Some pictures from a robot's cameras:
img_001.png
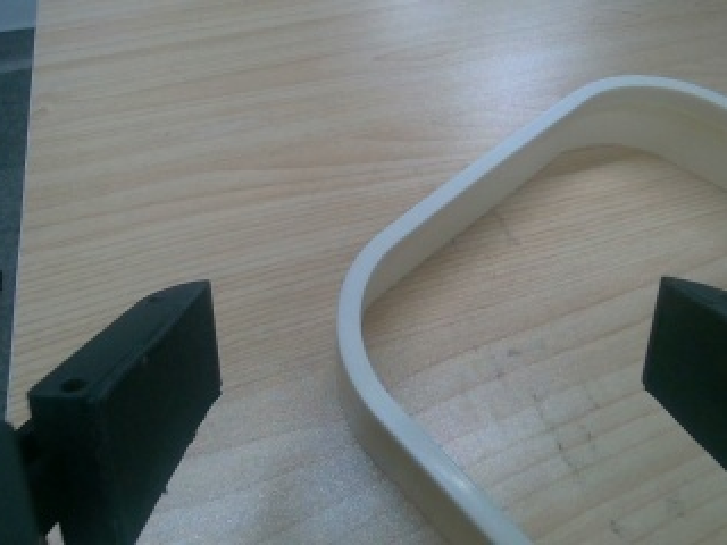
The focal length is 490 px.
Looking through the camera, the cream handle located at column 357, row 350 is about 118 millimetres away.
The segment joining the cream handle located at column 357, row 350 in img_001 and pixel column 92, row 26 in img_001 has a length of 253 millimetres.
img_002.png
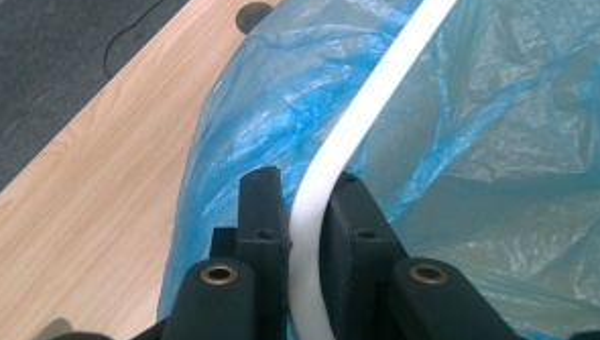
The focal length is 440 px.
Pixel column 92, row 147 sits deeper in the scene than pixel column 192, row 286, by 385 millimetres.
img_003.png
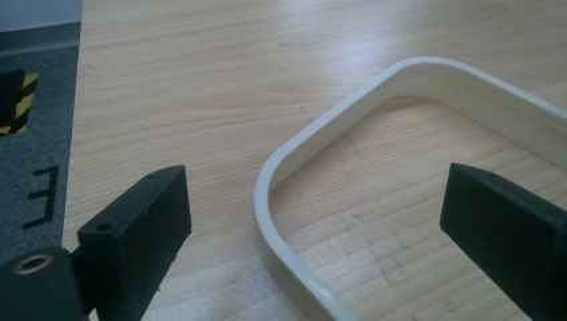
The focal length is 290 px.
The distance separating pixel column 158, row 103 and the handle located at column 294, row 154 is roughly 114 millimetres.
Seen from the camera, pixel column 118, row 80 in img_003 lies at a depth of 219 millimetres.
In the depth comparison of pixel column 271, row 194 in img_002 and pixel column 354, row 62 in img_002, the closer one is pixel column 271, row 194 in img_002.
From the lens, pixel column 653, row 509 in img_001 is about 127 millimetres away.
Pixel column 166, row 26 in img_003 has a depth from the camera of 264 millimetres.
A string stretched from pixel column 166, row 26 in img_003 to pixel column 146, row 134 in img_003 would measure 131 millimetres.
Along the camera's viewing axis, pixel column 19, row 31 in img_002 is 1210 millimetres out.
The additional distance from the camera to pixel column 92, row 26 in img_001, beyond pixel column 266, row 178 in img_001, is 65 millimetres.
